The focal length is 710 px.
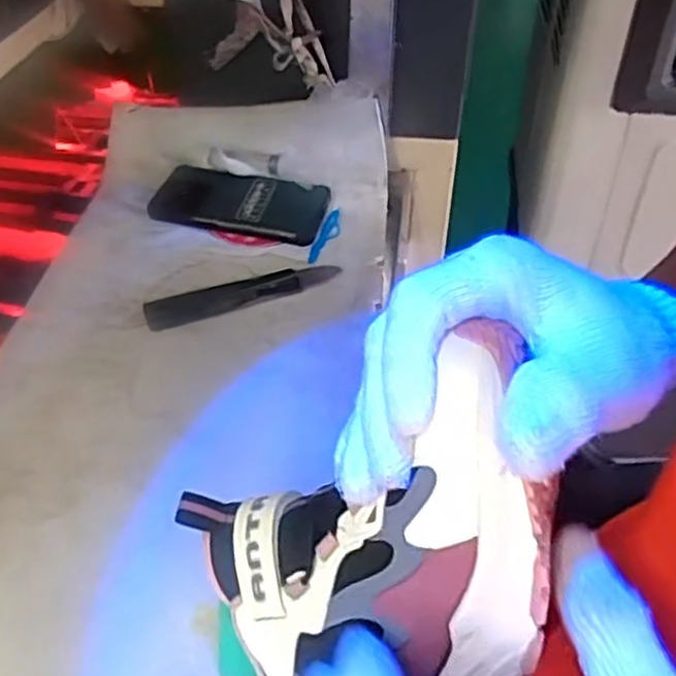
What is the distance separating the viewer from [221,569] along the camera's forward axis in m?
0.363

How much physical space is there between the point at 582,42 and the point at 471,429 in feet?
2.061

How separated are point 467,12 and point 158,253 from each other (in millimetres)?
367

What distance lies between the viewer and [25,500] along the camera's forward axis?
0.467 m

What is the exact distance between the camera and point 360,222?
2.282 feet

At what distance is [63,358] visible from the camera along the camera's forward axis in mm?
541

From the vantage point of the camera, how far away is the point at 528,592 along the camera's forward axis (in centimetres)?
28.4

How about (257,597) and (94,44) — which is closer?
(257,597)

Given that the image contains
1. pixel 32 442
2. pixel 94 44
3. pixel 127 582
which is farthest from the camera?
pixel 94 44

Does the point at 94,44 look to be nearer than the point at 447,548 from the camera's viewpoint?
No

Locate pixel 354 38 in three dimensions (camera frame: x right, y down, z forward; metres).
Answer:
(0.015, -0.275, 0.620)

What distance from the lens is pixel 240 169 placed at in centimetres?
68.4

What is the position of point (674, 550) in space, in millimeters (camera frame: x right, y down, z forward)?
(133, 80, 334)

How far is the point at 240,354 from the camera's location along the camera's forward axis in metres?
0.563

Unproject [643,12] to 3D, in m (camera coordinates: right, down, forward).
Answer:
(0.296, -0.322, 0.695)

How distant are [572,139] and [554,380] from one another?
2.026 feet

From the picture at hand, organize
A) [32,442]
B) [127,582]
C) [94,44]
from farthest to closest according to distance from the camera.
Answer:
[94,44]
[32,442]
[127,582]

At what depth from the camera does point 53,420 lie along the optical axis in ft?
1.657

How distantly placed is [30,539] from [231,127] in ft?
1.429

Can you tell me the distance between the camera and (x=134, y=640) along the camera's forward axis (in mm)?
422

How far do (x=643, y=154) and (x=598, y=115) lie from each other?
0.069m

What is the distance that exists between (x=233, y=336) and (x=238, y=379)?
4.2cm

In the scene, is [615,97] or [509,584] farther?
[615,97]
